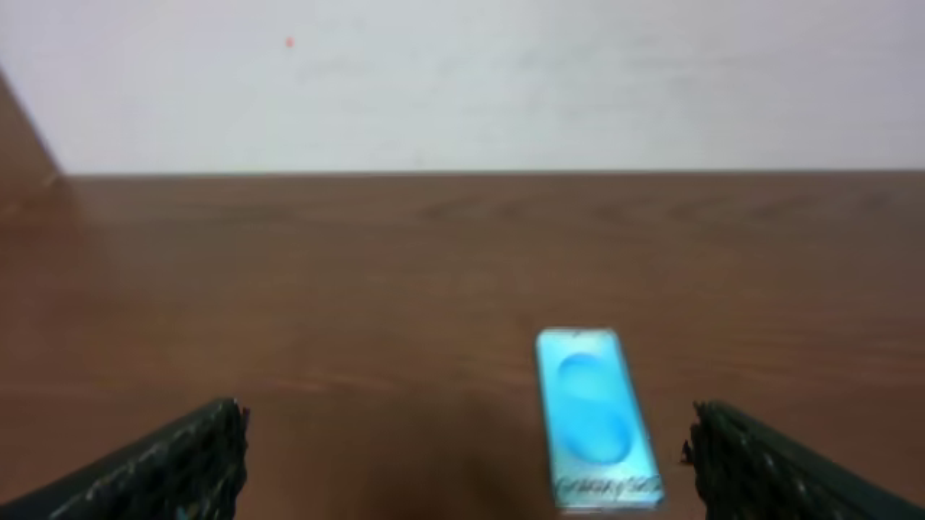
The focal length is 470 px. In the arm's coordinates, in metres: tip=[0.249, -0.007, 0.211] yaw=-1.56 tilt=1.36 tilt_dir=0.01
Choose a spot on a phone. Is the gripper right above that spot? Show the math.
Phone: pixel (601, 460)
Spot straight below the gripper: below the image
Error right in the image ≈ 0.093 m
Error up in the image ≈ 0.111 m
Image right, in the arm's axes = (cos(yaw), sin(yaw)) = (cos(-1.56), sin(-1.56)) = (0.011, -1.000)
Image up, in the arm's axes = (-sin(yaw), cos(yaw)) = (1.000, 0.011)
Move = error right × image right + error up × image up = 0.093 × (0.011, -1.000) + 0.111 × (1.000, 0.011) = (0.112, -0.092) m
Goal = tip + move = (0.249, -0.007) + (0.112, -0.092) = (0.361, -0.099) m
Length of the move = √(0.112² + (-0.092)²) = 0.145 m
Lined up (within 0.02 m)? 0.145 ≥ 0.02, so no
